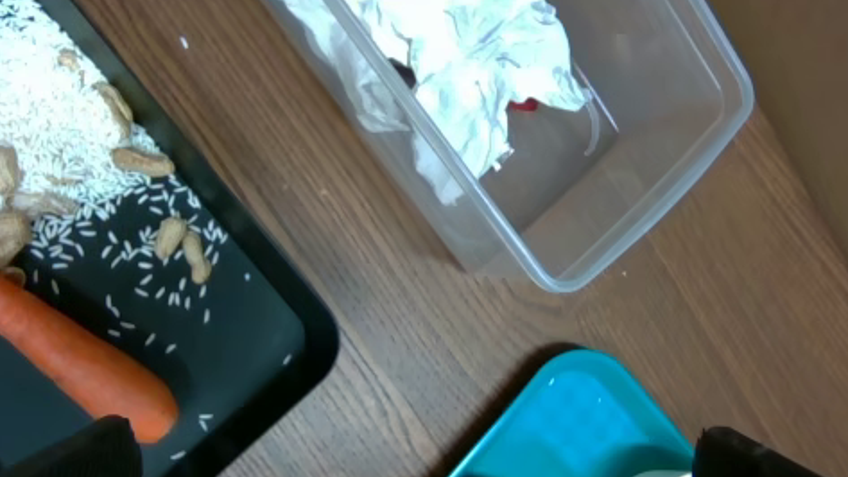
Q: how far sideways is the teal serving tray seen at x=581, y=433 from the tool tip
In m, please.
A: right 0.109
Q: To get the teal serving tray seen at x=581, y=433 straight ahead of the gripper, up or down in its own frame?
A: down
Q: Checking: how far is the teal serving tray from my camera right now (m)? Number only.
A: 0.386
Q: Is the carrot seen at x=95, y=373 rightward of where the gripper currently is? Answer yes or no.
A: No
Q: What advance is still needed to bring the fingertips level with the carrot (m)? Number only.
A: 0.139
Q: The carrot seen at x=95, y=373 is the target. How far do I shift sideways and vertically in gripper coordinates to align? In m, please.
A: left 0.146 and down 0.097
